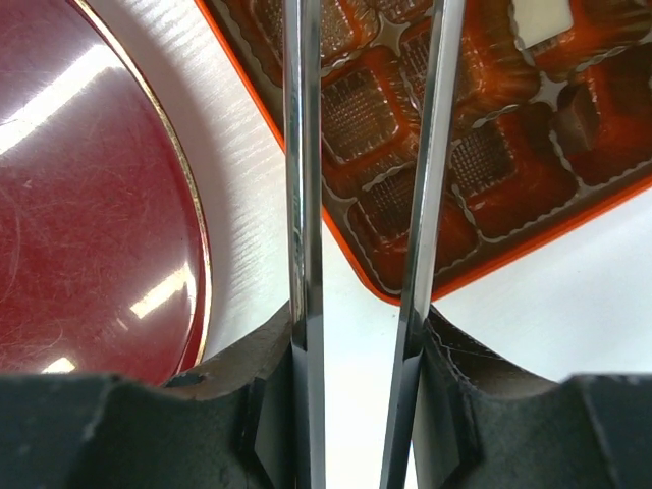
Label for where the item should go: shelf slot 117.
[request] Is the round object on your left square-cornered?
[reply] No, its edge is curved.
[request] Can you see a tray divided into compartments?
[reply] Yes, there is a tray divided into compartments in view.
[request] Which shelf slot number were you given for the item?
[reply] The item should go in shelf slot 117.
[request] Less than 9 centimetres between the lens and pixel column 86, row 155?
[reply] no
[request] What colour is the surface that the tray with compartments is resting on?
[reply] The surface is white.
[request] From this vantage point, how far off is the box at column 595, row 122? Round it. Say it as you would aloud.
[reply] eighteen centimetres
